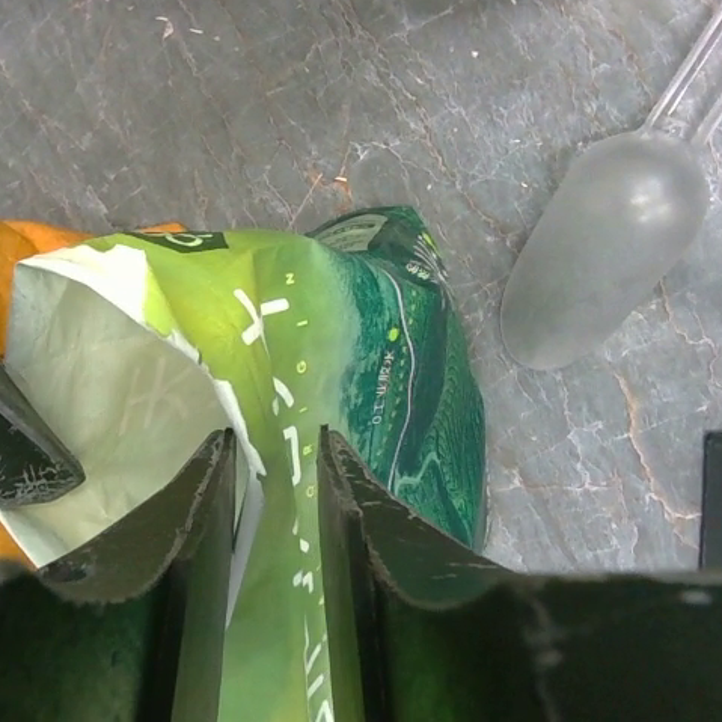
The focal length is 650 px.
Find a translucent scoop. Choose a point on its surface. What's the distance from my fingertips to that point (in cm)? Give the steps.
Where the fingertips would meet: pixel (277, 443), depth ≈ 14.9 cm
Translucent scoop: pixel (623, 217), depth ≈ 26.7 cm
Forward = object depth - fingertip depth = 26.7 - 14.9 = 11.8 cm
Right of the fingertips ≈ 14.1 cm
Down from the fingertips ≈ -7.8 cm
Distance = √(forward² + right² + down²) = √(11.8² + 14.1² + (-7.8)²) = 20.0 cm
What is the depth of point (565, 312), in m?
0.30
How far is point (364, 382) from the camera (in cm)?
19.8
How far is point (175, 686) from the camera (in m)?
0.07
